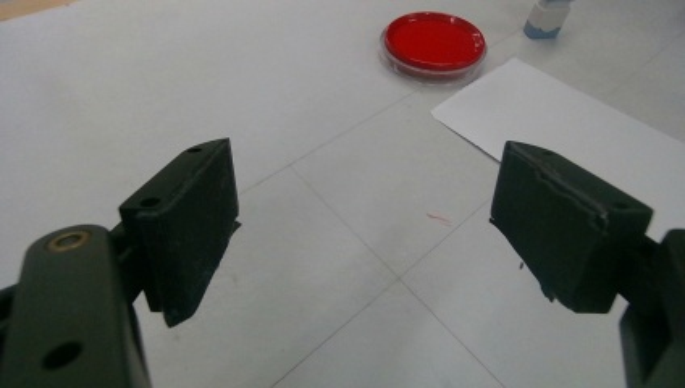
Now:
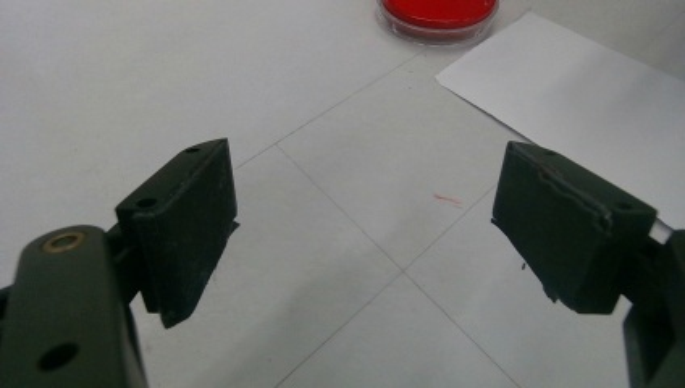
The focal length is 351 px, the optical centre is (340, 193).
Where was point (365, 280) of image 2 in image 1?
[366, 285]
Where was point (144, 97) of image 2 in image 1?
[173, 120]
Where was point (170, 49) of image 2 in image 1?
[196, 78]
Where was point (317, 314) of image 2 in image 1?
[324, 313]
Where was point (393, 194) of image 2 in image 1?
[391, 212]
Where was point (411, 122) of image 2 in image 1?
[408, 150]
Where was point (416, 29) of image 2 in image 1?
[414, 70]
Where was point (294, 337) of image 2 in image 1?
[304, 331]
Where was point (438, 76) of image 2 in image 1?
[433, 111]
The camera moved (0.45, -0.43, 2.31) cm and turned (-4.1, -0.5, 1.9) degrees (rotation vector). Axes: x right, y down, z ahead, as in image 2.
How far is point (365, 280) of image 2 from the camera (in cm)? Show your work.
Same point in image 1: (366, 285)
Lens distortion: small
With the camera's turn undone = (366, 285) rotated by (4.1, 0.5, -1.9) degrees = (371, 258)
Shift in y = 258 − 280 = -22 px
Pixels from centre = 258 − 193 = 65 px
Depth = (focal length × move down − pixels from centre × move ahead) ÷ shift = (351 × (-0.43) − 65 × 2.31) ÷ (-22) = (-150.93 − 150.15) ÷ (-22) = -301.08 ÷ (-22) = 13.7 cm
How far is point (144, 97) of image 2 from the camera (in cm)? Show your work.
Same point in image 1: (173, 120)
Lens distortion: small
With the camera's turn undone = (173, 120) rotated by (4.1, 0.5, -1.9) degrees = (171, 99)
Shift in x = 171 − 144 = 27 px
Pixels from centre = 171 − 340 = -169 px
Depth = (focal length × move right − pixels from centre × move ahead) ÷ shift = (351 × 0.45 − (-169) × 2.31) ÷ 27 = (157.95 − (-390.39)) ÷ 27 = 548.34 ÷ 27 = 20.3 cm
